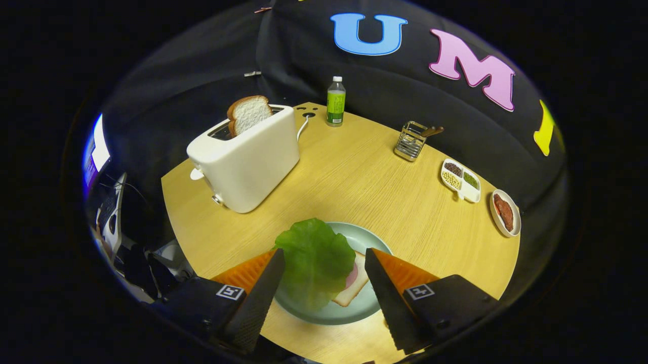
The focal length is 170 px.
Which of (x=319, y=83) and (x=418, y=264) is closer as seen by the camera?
(x=418, y=264)

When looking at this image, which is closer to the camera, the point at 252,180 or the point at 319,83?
the point at 252,180

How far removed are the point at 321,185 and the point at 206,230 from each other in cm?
28.0

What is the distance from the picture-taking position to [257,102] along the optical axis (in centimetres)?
23.7

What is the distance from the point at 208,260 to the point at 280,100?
39.23 inches

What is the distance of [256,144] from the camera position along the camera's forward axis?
0.24 meters

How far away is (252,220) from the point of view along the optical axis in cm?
29.6

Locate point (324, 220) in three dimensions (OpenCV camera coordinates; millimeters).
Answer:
(-8, 68, 303)

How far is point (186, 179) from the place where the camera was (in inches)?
14.33

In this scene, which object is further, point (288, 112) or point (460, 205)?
point (460, 205)

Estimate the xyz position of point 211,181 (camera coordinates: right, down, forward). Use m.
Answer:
(-0.192, -0.014, 0.222)

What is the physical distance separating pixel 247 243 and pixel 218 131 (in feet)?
0.81

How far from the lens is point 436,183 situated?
0.38 meters

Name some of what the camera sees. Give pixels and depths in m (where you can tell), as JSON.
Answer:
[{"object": "pale plate", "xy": [349, 316]}, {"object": "desk", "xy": [364, 177], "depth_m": 0.386}, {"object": "lettuce leaf", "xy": [315, 260]}, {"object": "square fiducial marker", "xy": [230, 291], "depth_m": 0.061}, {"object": "white toaster", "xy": [245, 164], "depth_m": 0.241}, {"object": "small dish", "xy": [504, 212]}]

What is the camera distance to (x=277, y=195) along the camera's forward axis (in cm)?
33.8

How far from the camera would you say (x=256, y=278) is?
0.09m

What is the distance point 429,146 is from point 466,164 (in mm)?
198

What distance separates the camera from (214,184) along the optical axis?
0.739ft
